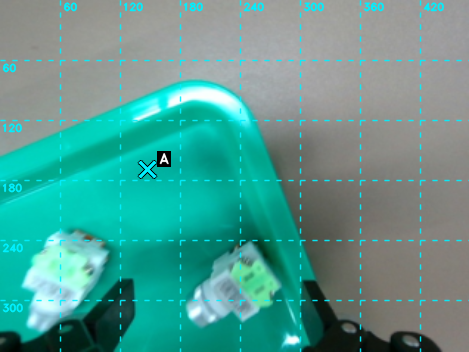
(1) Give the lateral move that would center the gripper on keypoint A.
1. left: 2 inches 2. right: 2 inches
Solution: 1
